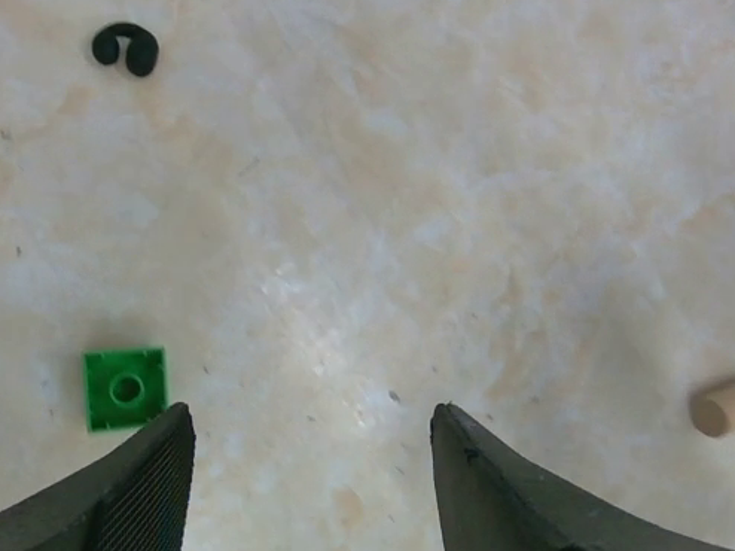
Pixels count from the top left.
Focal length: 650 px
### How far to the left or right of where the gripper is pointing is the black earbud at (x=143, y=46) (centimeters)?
7 cm to the left

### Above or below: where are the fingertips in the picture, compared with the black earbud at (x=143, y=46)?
below

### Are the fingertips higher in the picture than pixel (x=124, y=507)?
yes

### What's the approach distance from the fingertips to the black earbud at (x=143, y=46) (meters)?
0.18 m

